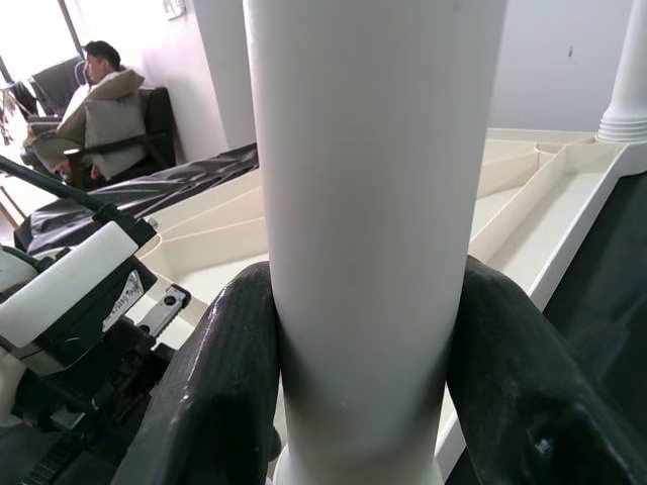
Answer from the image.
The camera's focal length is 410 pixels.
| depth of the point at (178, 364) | 6 cm |
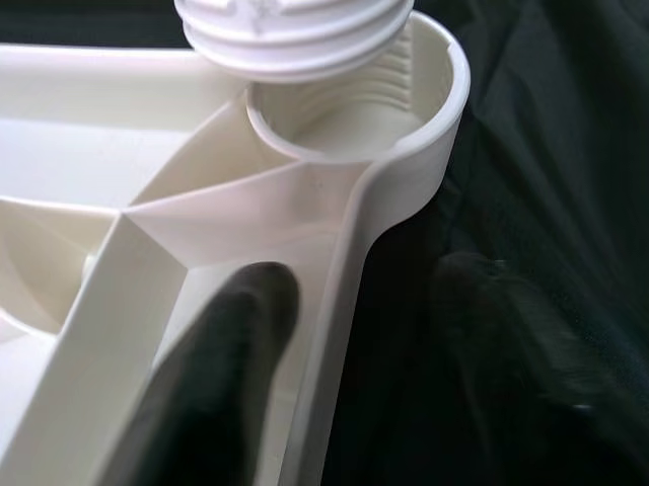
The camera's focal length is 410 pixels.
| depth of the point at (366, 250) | 12 cm |
